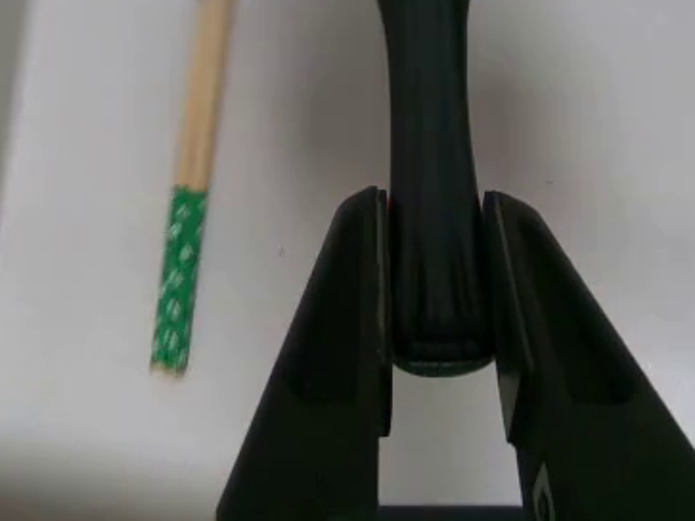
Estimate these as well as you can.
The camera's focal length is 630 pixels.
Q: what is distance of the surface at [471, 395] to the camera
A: The camera is 23.2 centimetres from the surface at [471, 395].
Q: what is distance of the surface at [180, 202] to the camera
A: The camera is 24.7 centimetres from the surface at [180, 202].
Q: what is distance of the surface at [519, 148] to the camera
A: The camera is 22.7 centimetres from the surface at [519, 148].
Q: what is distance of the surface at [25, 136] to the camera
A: The camera is 25.7 centimetres from the surface at [25, 136].
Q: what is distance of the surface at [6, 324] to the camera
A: The camera is 26.1 centimetres from the surface at [6, 324].
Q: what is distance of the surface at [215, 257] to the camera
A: The camera is 24.7 centimetres from the surface at [215, 257].
